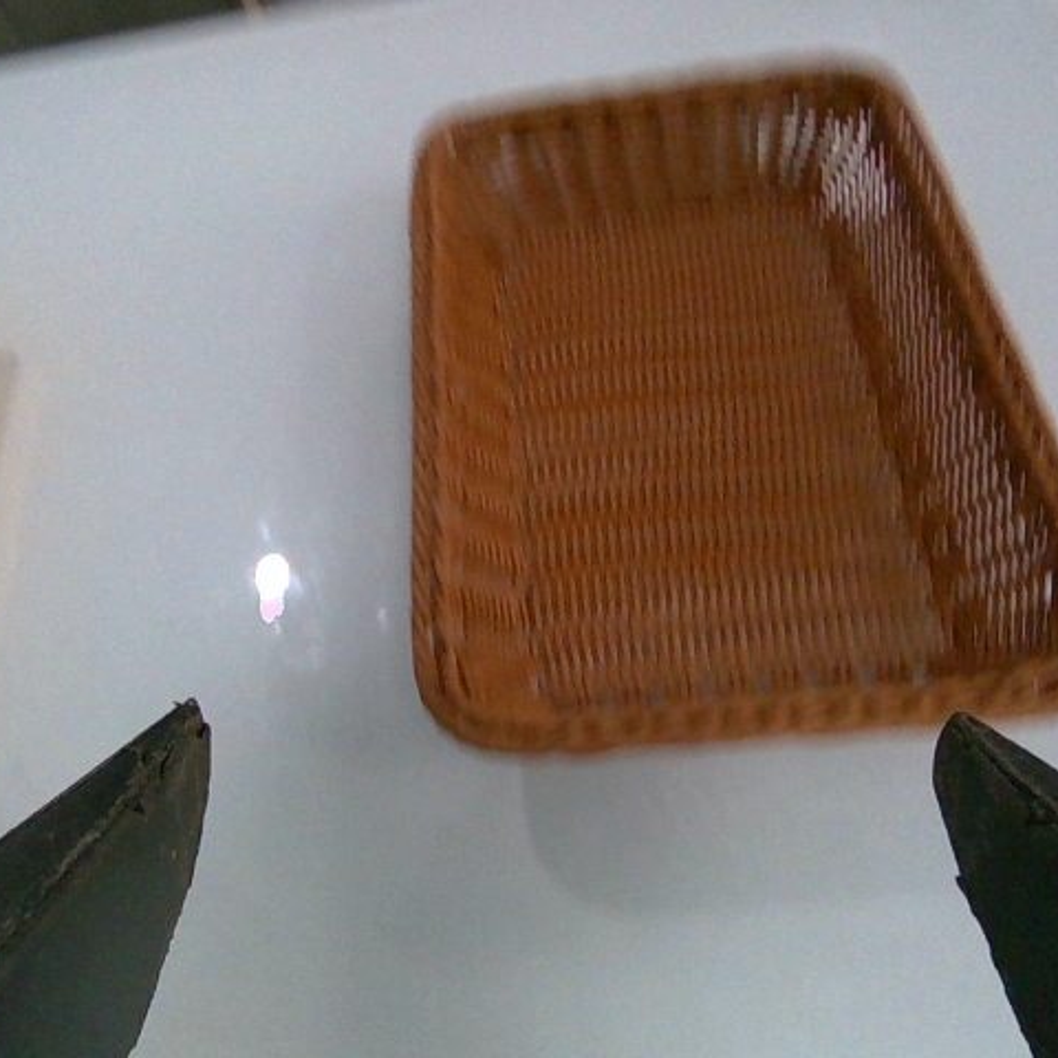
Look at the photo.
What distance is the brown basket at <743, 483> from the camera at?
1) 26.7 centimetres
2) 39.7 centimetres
2)

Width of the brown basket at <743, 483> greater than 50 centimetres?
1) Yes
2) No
2)

